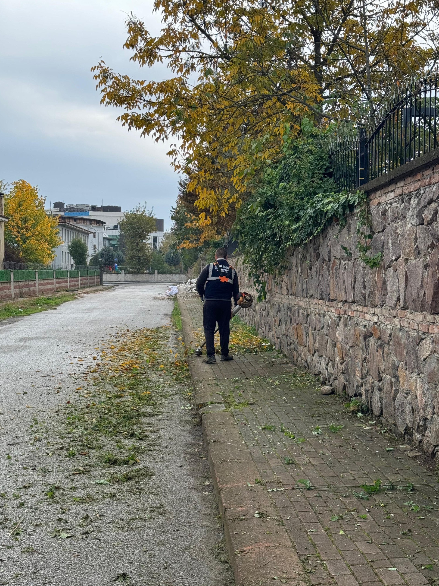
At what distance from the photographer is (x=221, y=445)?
543cm

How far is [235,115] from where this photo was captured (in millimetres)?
12406

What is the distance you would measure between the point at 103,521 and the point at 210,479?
1.17 metres

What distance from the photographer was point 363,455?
5.09 metres

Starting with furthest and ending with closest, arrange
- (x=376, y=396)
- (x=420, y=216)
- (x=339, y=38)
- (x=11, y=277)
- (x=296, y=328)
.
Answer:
1. (x=11, y=277)
2. (x=339, y=38)
3. (x=296, y=328)
4. (x=376, y=396)
5. (x=420, y=216)

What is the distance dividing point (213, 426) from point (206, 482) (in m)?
1.11

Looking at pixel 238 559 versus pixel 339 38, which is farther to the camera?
pixel 339 38

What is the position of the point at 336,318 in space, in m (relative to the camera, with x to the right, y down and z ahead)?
(1.47, 0.32, 7.63)

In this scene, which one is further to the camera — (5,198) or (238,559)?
(5,198)

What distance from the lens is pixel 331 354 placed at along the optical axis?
25.5ft

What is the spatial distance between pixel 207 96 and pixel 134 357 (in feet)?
16.7

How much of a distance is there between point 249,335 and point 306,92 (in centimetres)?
549

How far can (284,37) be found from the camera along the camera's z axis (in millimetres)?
11991

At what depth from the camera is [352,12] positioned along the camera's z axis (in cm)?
1299

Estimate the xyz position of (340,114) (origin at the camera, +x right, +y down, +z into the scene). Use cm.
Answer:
(267, -392, 1343)

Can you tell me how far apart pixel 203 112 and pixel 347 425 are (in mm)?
7023

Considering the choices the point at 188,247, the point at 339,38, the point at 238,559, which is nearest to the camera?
the point at 238,559

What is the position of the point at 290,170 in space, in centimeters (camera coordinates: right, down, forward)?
(114, -196, 979)

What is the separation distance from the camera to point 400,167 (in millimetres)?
5496

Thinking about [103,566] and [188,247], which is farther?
[188,247]

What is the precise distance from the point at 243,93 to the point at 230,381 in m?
7.13

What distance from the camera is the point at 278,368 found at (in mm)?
9594

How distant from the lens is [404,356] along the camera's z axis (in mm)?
5438
